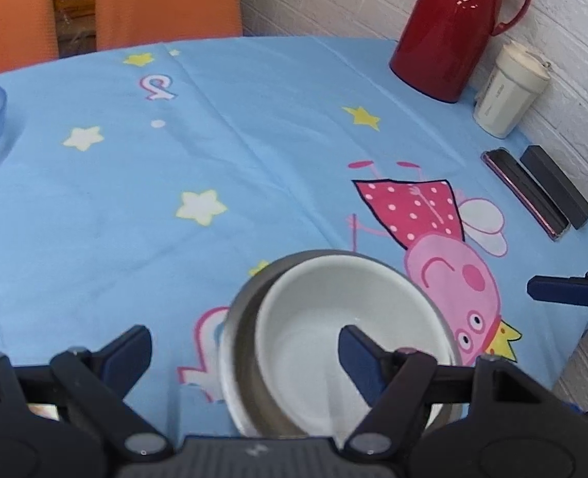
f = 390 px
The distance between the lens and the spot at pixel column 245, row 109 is 39.0 cm.
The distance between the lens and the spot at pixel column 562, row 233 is 42.5 cm.
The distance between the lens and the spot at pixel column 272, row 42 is 52.5 cm.
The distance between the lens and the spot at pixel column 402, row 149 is 42.7 cm.
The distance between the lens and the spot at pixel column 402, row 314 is 23.6 cm.
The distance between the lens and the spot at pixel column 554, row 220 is 43.3 cm.
